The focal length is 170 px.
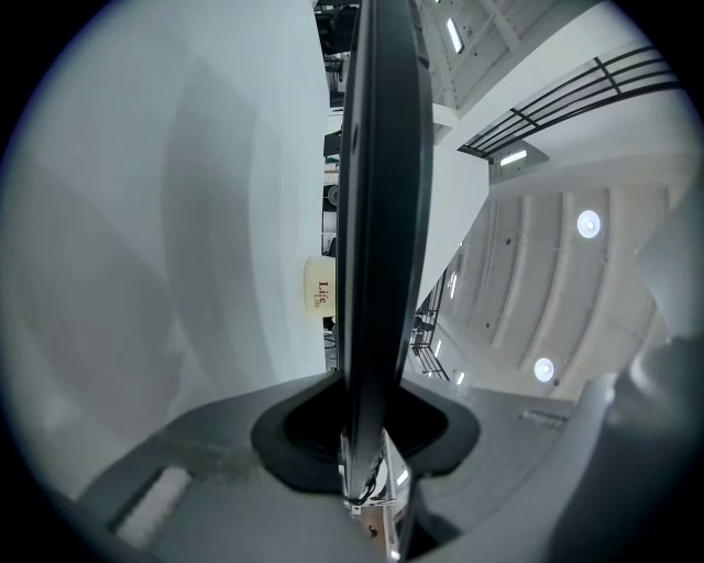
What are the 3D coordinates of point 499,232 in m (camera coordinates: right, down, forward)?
(4.923, -1.803, 4.490)

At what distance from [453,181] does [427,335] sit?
15.038 ft

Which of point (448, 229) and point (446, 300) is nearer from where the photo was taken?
point (448, 229)

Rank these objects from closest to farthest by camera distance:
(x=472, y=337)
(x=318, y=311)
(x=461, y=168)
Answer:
1. (x=318, y=311)
2. (x=461, y=168)
3. (x=472, y=337)

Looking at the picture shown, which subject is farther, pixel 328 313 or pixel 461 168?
pixel 461 168

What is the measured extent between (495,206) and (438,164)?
3.947 meters

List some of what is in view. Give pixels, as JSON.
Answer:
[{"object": "keyboard", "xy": [380, 166]}, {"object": "desk", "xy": [164, 220]}]

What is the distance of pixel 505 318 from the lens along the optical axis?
167.67 inches

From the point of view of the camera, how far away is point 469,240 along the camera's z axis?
19.605ft

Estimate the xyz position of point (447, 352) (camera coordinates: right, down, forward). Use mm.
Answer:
(4173, 3092, 6751)

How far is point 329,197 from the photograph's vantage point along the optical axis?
2039 mm

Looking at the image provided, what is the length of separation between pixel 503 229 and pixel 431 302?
141.63 inches

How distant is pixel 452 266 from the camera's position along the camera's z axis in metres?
6.676

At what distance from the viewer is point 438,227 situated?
2.906m

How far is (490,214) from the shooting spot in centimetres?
479.5

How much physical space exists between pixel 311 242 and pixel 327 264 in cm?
7.0

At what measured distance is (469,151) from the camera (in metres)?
2.443

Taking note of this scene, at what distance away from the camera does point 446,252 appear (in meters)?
3.069
